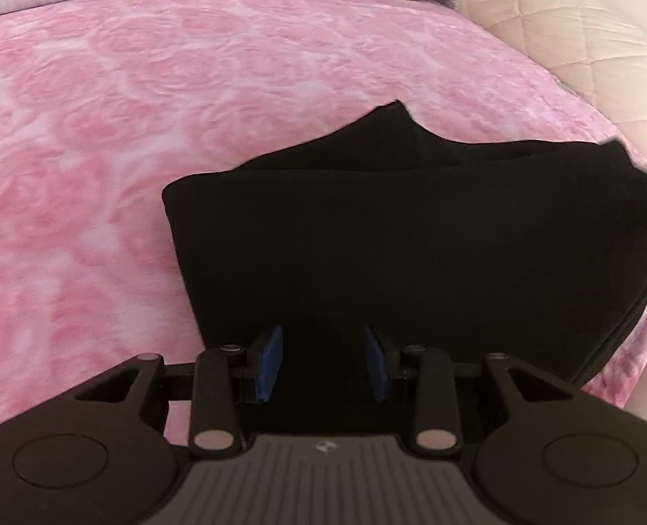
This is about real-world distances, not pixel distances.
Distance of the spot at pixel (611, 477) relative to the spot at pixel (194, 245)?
Approx. 18.6 centimeters.
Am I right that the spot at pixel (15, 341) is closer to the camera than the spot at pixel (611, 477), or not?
No.
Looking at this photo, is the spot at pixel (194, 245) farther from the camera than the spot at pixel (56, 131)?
No.
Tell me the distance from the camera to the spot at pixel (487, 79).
Approx. 54.6 centimeters.
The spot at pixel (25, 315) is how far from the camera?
Approx. 15.7 centimeters.
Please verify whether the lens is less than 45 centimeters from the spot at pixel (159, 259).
Yes.
